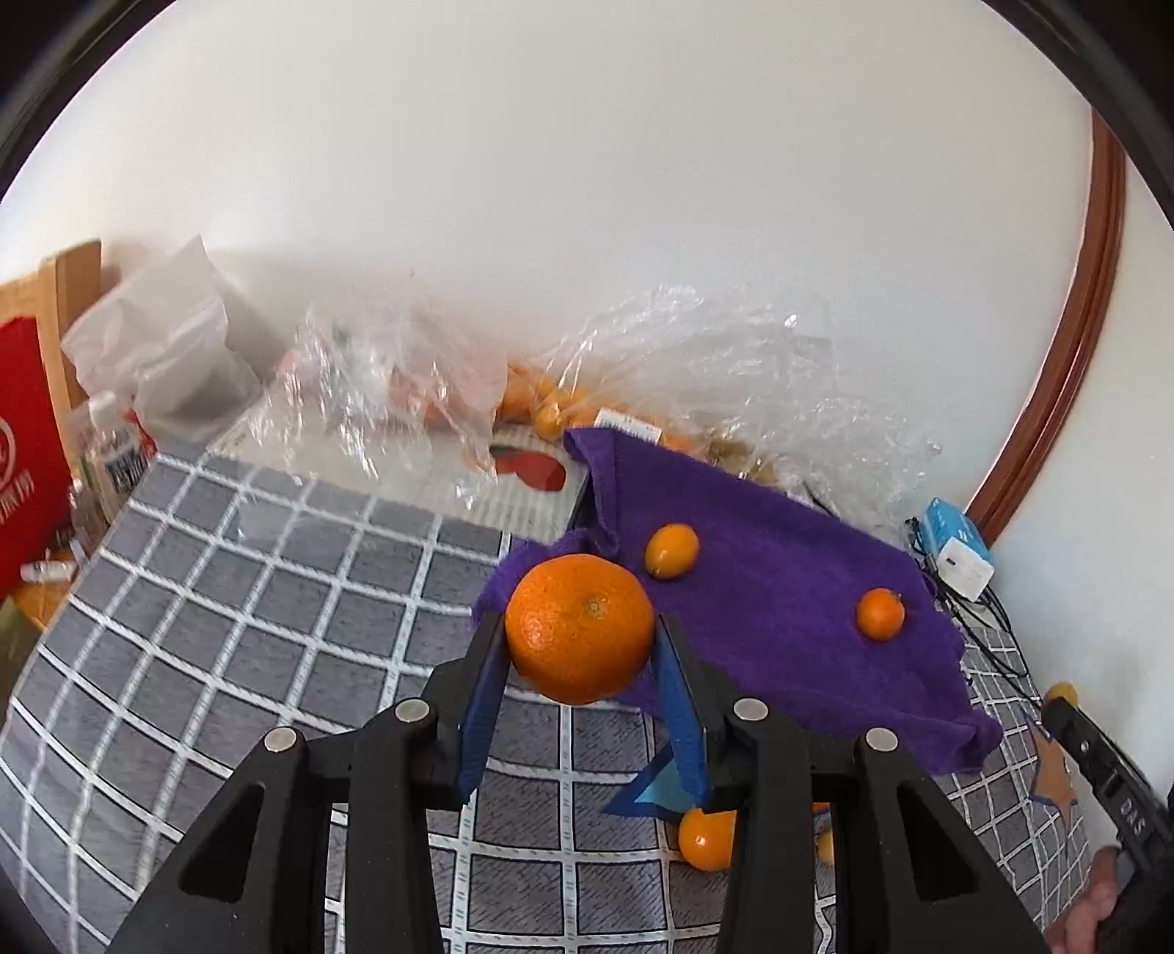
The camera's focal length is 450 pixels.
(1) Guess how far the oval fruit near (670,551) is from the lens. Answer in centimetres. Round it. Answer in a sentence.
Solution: The oval fruit near (670,551) is at a depth of 27 centimetres.
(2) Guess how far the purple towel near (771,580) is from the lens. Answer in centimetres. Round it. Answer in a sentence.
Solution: The purple towel near (771,580) is at a depth of 32 centimetres.
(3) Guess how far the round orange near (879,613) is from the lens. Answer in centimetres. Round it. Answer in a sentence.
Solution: The round orange near (879,613) is at a depth of 28 centimetres.
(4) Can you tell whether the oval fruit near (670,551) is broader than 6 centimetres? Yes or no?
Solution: no
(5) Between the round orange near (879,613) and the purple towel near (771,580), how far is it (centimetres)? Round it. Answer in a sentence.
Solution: Measured point to point, the purple towel near (771,580) and the round orange near (879,613) are 9 centimetres apart.
